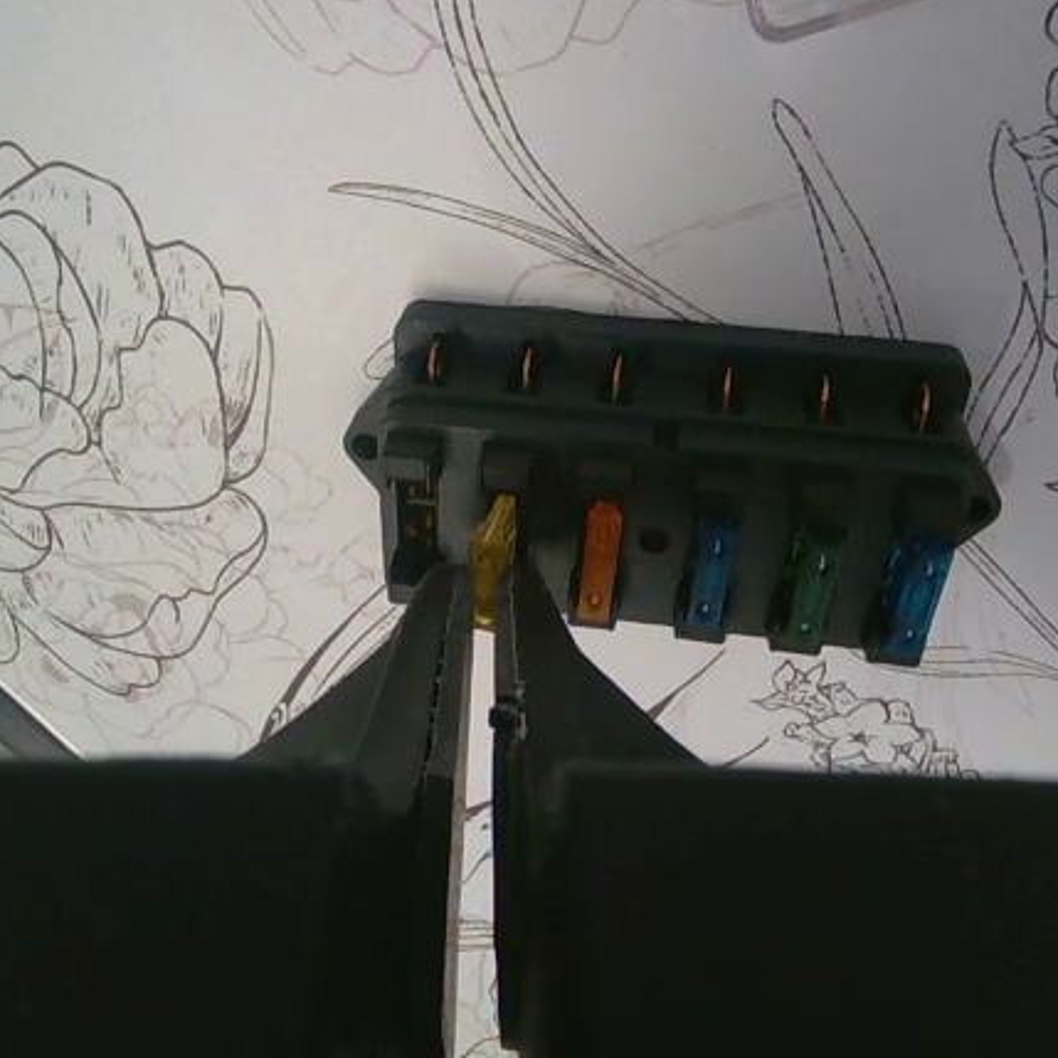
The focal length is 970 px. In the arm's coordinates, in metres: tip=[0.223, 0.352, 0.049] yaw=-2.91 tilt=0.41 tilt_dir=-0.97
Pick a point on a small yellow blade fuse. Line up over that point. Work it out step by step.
Small yellow blade fuse: pixel (494, 541)
Where the gripper would land: (470, 548)
Error right in the picture ≈ 0.007 m
Error up in the picture ≈ 0.011 m
Picture right, in the arm's axes = (cos(yaw), sin(yaw)) = (cos(-2.91), sin(-2.91)) = (-0.973, -0.230)
Picture up, in the arm's axes = (-sin(yaw), cos(yaw)) = (0.230, -0.973)
Move = error right * picture right + error up * picture up = 0.007 * (-0.973, -0.230) + 0.011 * (0.230, -0.973) = (-0.004, -0.012) m
Goal = tip + move = (0.223, 0.352) + (-0.004, -0.012) = (0.219, 0.340) m
Distance to move = sqrt((-0.004)^2 + (-0.012)^2) = 0.013 m
Already lined up (within 0.02 m)? 0.013 < 0.02, so yes
